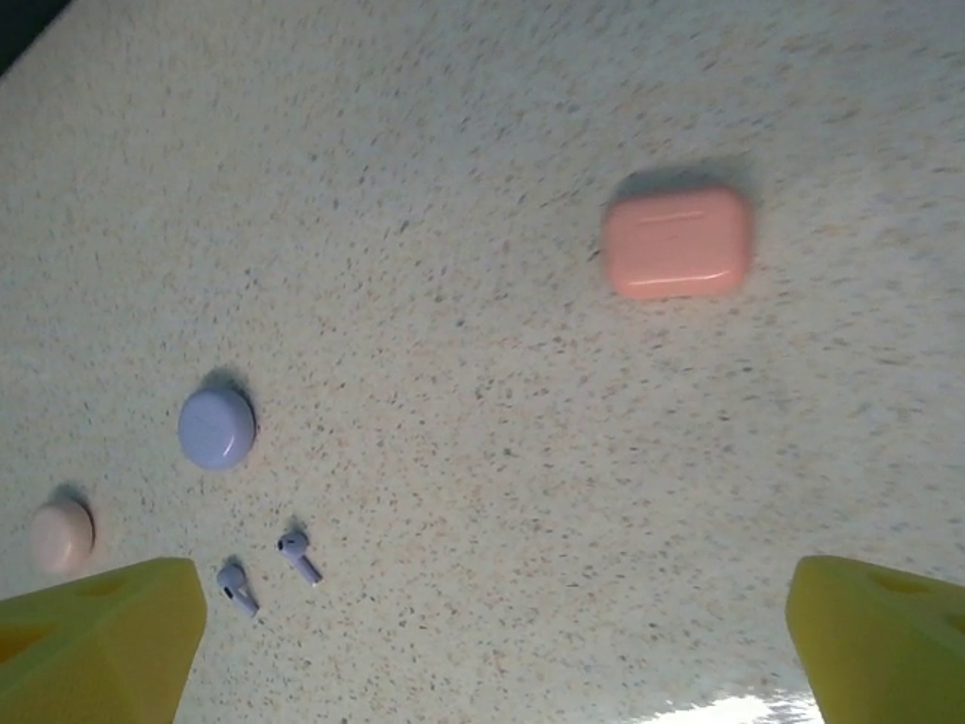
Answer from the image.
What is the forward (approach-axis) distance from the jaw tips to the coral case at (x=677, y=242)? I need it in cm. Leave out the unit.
16.5
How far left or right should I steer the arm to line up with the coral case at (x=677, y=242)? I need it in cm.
right by 7.5
